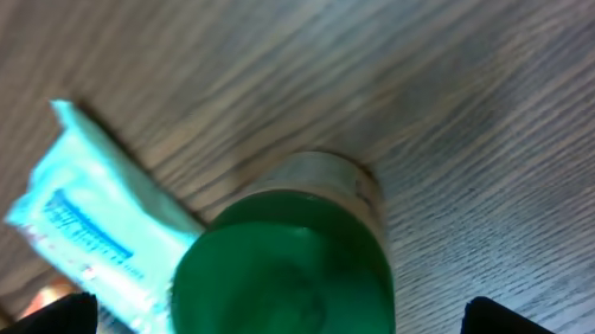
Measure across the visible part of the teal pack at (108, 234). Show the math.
Real size ≈ 6.7 cm
Edges: (71, 278), (153, 183)
Size in the image = √((153 - 71)² + (278 - 183)²) = 125 px
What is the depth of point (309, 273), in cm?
10.1
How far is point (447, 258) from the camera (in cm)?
17.6
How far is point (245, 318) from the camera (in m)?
0.108
